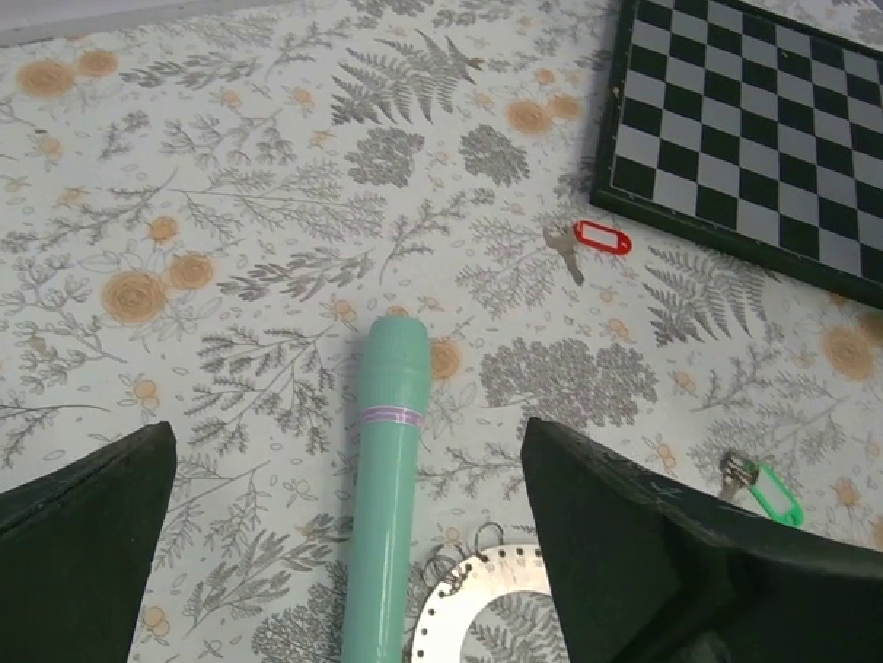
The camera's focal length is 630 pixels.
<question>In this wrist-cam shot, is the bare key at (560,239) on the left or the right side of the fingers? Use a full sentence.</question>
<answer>With respect to the fingers, the bare key at (560,239) is located on the right.</answer>
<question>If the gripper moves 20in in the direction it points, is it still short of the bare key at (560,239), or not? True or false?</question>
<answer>false</answer>
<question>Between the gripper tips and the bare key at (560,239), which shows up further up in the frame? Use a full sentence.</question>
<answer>In the frame, the bare key at (560,239) appears further up.</answer>
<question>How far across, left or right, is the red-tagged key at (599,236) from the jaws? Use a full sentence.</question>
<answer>For the fingers to line up with the red-tagged key at (599,236), the hand should shift 7.6in right.</answer>
